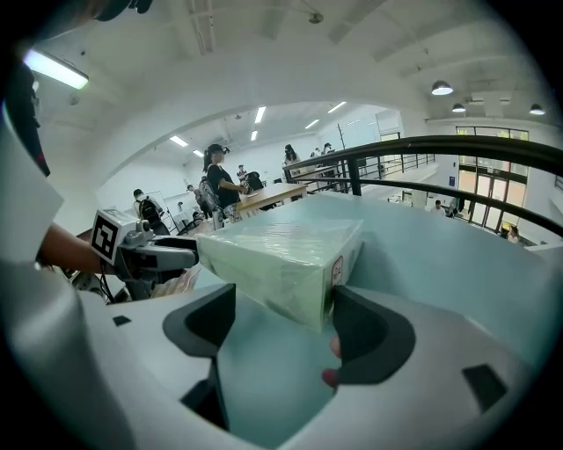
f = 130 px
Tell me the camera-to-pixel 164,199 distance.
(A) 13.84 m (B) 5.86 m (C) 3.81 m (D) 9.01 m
C
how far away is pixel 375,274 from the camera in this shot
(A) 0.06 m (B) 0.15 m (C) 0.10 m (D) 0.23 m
D
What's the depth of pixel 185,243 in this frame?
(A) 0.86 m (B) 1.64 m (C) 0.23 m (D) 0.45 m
C
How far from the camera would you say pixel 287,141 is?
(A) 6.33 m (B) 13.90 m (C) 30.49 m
A
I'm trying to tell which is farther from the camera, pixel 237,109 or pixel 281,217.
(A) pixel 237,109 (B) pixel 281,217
A
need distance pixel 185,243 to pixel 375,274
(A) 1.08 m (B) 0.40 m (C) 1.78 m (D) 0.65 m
B
